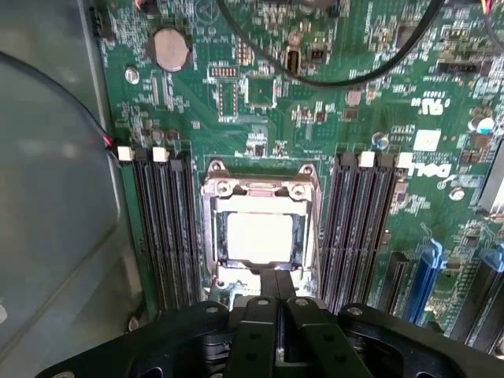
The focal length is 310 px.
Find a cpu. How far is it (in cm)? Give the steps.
Pixel: (258, 235)
Endpoints: (226, 237), (291, 239)
Apparent size = sqrt((291 - 226)**2 + (239 - 237)**2) = 65 px
True size ~ 4.3 cm
Depth = focal length * true size / apparent size = 310 * 4.3 / 65 = 20.5 cm
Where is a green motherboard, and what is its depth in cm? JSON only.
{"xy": [259, 94], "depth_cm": 17.5}
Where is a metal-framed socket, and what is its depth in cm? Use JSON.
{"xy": [213, 207], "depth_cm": 20.2}
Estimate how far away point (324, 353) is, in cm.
7.6
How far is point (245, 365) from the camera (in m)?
0.071
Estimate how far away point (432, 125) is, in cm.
17.5
